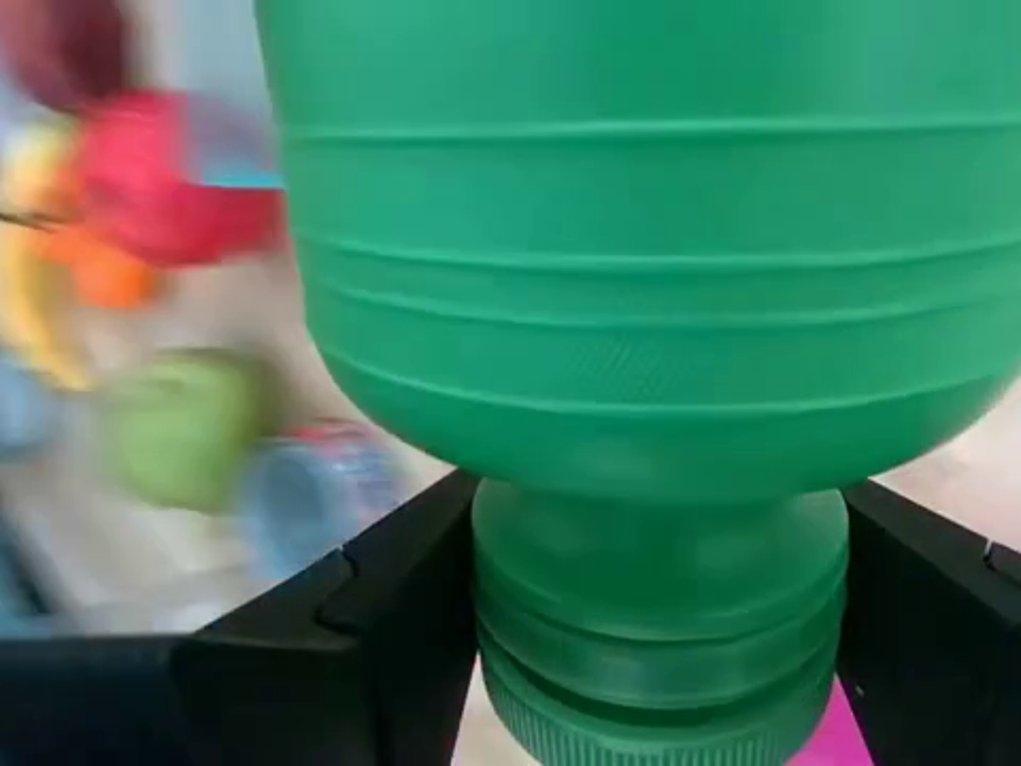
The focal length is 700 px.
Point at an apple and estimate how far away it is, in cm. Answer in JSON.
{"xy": [186, 407], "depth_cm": 32.0}
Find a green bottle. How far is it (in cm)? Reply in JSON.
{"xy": [683, 220], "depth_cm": 4.8}
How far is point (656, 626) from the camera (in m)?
0.070
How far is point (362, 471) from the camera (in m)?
0.319
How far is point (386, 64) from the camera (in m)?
0.050
